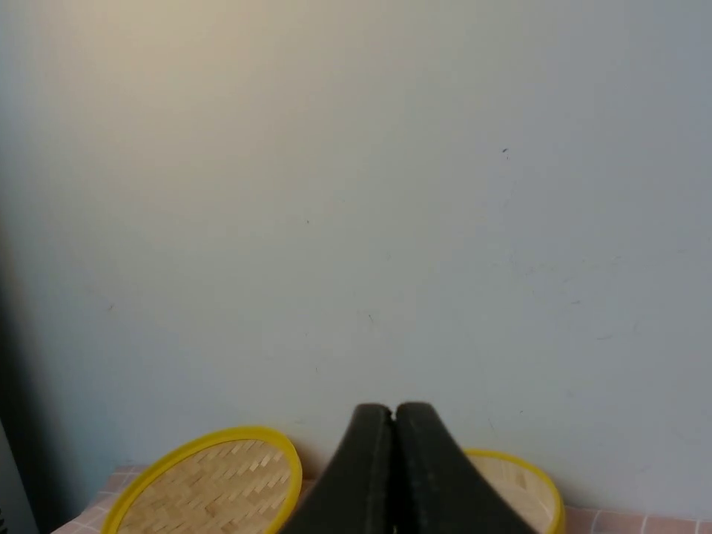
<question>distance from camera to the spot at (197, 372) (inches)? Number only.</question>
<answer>38.9</answer>
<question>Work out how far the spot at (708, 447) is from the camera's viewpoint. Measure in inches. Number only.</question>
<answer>25.2</answer>
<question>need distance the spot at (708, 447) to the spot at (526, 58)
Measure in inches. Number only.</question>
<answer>16.1</answer>
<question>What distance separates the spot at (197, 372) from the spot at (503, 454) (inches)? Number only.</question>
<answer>18.4</answer>
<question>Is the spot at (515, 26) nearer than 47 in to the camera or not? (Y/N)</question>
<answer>Y</answer>
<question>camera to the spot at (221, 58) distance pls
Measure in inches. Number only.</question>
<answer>31.2</answer>
